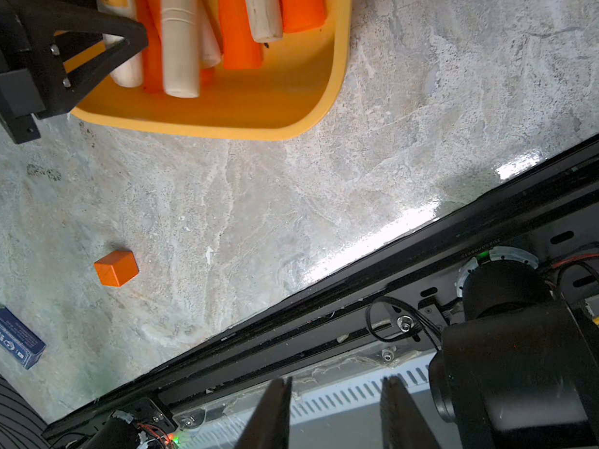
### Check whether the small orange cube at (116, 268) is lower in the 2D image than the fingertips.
no

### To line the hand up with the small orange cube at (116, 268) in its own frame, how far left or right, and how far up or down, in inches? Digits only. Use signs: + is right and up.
(-9.8, -5.5)

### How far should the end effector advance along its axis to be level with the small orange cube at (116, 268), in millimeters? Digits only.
244

